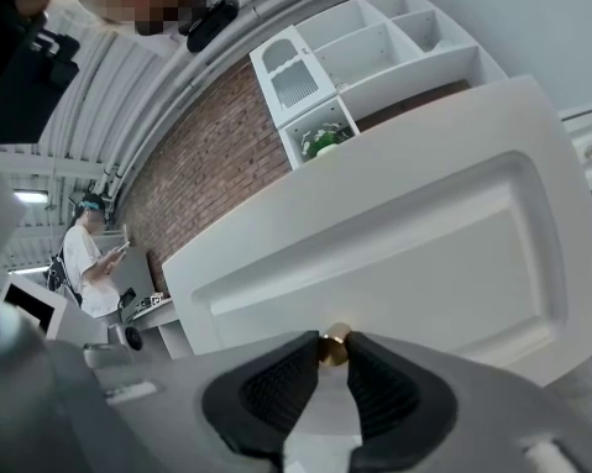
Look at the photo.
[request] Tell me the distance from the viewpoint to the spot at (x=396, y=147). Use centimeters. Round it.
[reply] 9 centimeters.
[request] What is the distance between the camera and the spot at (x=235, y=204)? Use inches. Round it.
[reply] 52 inches.
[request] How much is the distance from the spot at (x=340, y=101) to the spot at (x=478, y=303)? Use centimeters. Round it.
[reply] 81 centimeters.
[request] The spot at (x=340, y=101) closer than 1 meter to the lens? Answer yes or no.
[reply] Yes.
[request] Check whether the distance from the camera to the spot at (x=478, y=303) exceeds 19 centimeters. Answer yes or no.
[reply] No.
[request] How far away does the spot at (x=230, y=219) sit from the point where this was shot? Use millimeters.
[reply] 141 millimeters.
